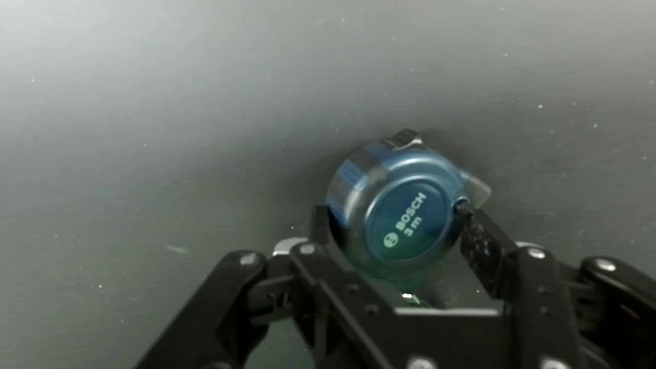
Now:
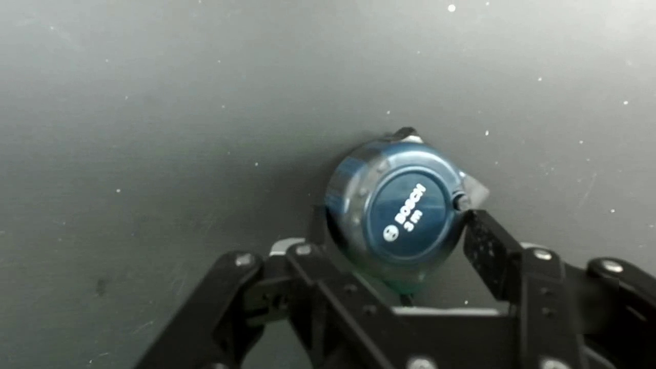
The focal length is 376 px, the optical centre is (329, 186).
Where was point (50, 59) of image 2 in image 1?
[344, 50]
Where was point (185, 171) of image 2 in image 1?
[469, 129]
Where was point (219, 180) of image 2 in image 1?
[503, 131]
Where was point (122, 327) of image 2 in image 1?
[415, 288]
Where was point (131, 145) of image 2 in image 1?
[419, 115]
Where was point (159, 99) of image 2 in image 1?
[443, 63]
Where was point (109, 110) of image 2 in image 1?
[398, 86]
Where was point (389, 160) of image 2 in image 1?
moved
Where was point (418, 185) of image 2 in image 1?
moved
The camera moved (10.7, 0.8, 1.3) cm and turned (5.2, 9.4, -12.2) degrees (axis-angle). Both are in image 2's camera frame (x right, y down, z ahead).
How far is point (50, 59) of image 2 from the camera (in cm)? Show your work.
Match in image 1: (344, 50)
Lens distortion: small
Corrected for the turn = (344, 50) rotated by (-5.2, -9.4, 12.2) degrees = (307, 87)
Shift in x = 307 - 50 = 257 px
Pixels from centre = 307 - 329 = -22 px
Depth = (focal length * move right - pixels from centre * move ahead) / shift = (376 * 10.7 - (-22) * 1.3) / 257 = (4023.2 - (-28.6)) / 257 = 4051.8 / 257 = 15.8 cm
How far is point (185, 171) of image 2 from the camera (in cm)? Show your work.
Match in image 1: (469, 129)
Lens distortion: small
Corrected for the turn = (469, 129) rotated by (-5.2, -9.4, 12.2) degrees = (407, 188)
Shift in x = 407 - 185 = 222 px
Pixels from centre = 407 - 329 = 78 px
Depth = (focal length * move right - pixels from centre * move ahead) / shift = (376 * 10.7 - 78 * 1.3) / 222 = (4023.2 - 101.4) / 222 = 3921.8 / 222 = 17.7 cm
